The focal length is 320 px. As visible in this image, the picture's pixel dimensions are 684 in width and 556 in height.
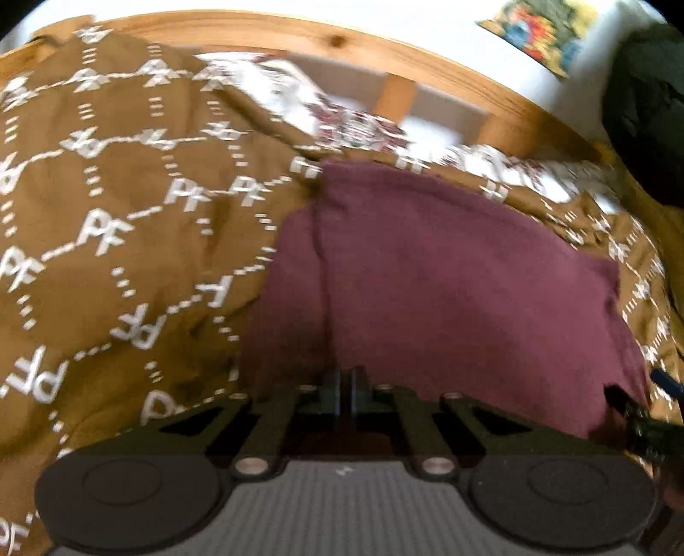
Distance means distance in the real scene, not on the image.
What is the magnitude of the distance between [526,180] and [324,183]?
34.7 centimetres

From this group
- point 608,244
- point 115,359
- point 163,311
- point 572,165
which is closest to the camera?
point 115,359

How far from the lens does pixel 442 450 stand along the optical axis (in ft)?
0.21

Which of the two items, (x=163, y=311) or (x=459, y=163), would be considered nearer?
(x=163, y=311)

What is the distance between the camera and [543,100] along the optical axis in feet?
1.47

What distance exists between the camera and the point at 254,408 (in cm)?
9.1

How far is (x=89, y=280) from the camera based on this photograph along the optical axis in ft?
0.49

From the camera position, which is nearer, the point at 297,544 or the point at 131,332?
the point at 297,544

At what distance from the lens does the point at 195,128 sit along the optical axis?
24.5cm

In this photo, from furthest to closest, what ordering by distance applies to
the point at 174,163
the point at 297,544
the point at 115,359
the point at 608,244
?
the point at 608,244 → the point at 174,163 → the point at 115,359 → the point at 297,544

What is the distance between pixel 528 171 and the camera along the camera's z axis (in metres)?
0.43

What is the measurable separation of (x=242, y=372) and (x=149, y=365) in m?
0.06

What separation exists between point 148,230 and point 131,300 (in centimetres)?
5.1

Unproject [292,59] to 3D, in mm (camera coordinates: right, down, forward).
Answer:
(-74, -327, 344)

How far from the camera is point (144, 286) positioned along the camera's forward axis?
17.5 centimetres

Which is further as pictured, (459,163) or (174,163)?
(459,163)

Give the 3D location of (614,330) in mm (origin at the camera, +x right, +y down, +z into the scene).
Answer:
(332, 42, 285)

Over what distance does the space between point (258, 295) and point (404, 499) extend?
193 millimetres

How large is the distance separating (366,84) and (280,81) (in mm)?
135

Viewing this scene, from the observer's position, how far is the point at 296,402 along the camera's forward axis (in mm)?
94

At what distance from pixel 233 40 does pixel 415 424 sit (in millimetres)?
460

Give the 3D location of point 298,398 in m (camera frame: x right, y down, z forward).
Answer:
(-0.015, 0.033, 0.098)

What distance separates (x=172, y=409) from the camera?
0.14 m
